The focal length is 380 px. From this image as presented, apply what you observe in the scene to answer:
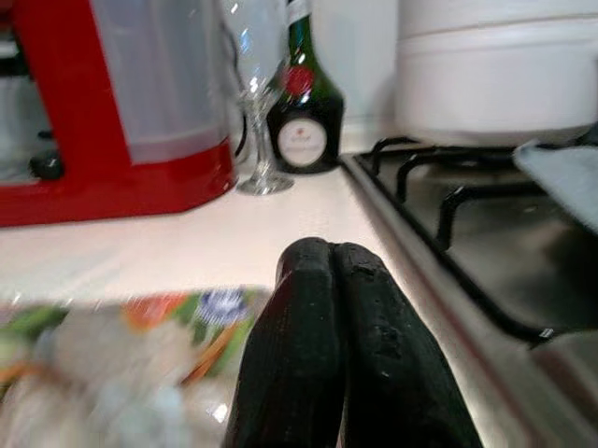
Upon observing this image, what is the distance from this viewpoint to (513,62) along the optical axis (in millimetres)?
281

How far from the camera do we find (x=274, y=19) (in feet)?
1.362

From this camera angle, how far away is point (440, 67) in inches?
12.22

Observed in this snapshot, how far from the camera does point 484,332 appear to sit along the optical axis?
0.140m

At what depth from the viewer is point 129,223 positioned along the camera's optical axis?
343 millimetres

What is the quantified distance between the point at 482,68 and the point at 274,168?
0.234 meters

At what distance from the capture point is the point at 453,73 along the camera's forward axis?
0.997ft

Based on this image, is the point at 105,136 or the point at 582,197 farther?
the point at 105,136

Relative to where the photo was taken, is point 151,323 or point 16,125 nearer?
point 151,323

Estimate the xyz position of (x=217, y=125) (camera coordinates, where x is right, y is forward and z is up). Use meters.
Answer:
(-0.080, 0.384, 0.097)

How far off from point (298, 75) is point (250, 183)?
0.131 metres

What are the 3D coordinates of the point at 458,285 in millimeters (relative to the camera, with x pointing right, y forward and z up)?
(76, 171, -31)

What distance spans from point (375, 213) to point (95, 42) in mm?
266

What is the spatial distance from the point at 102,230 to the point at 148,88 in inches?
5.18

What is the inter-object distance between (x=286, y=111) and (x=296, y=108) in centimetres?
1.2

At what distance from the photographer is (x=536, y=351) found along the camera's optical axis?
0.123 meters

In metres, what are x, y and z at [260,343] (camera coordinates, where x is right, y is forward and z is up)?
(-0.006, 0.062, -0.021)

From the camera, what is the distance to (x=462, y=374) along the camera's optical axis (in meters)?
0.136

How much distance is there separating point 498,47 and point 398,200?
0.138m

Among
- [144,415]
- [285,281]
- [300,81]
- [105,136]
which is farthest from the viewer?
[300,81]

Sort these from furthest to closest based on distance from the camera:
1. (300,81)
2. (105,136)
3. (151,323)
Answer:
(300,81) → (105,136) → (151,323)

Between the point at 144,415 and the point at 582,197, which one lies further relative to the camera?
the point at 582,197

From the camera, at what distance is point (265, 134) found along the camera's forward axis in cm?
42.1
